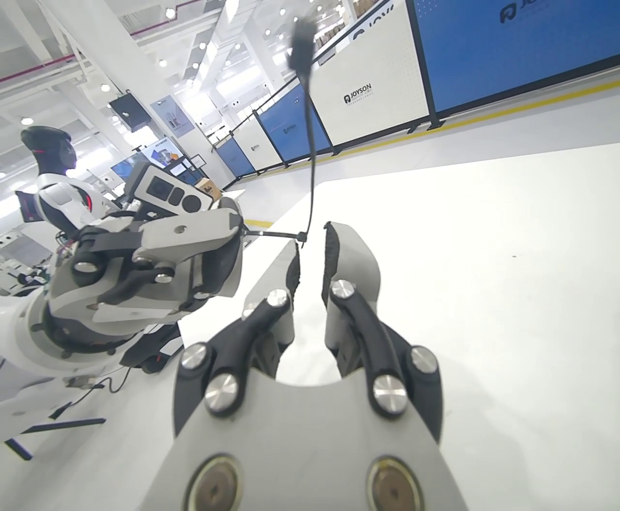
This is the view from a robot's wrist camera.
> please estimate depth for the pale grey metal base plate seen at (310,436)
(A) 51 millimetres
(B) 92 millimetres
A
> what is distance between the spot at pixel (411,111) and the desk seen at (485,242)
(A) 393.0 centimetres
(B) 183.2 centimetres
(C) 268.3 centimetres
C
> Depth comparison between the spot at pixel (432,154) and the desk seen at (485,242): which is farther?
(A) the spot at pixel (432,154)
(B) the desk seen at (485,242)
A
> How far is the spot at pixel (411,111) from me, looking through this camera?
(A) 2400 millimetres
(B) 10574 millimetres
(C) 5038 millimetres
A
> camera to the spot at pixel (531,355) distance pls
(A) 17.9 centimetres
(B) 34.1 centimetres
A
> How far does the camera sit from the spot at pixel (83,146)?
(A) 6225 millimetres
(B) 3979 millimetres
B
